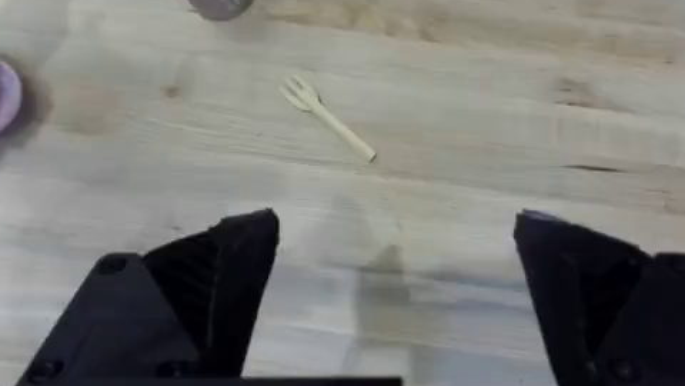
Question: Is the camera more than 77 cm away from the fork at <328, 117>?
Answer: No

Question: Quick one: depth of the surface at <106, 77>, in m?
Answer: ~0.524 m

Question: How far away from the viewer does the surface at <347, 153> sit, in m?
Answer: ~0.491 m

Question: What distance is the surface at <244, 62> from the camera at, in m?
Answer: ~0.513 m

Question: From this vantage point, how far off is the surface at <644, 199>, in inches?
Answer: ~18.1 in

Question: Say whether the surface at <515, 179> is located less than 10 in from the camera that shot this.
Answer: No

